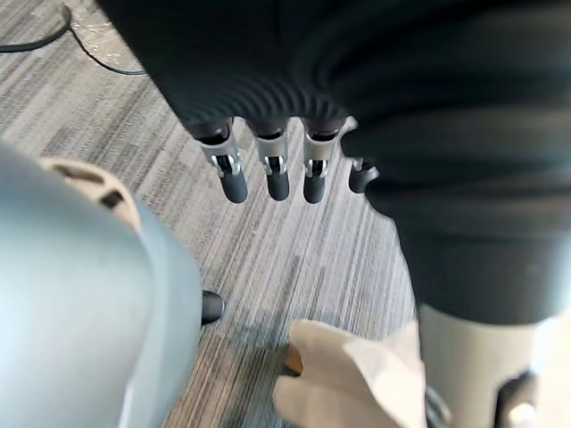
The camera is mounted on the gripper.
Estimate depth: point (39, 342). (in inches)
2.7 inches
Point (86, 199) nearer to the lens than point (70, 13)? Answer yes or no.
Yes
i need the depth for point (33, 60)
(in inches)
20.0 inches
